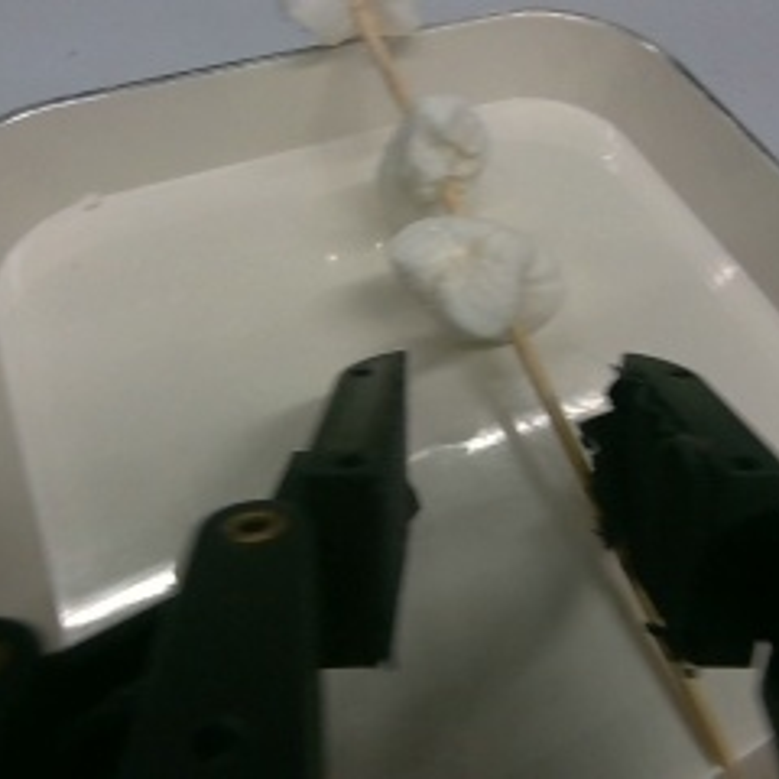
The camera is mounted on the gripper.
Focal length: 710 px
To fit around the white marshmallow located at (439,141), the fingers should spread 1.5 centimetres.
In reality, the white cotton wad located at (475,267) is 1.7 centimetres wide.
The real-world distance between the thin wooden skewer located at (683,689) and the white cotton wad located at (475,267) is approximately 6.8 centimetres.
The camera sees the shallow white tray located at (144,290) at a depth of 12.8 centimetres.
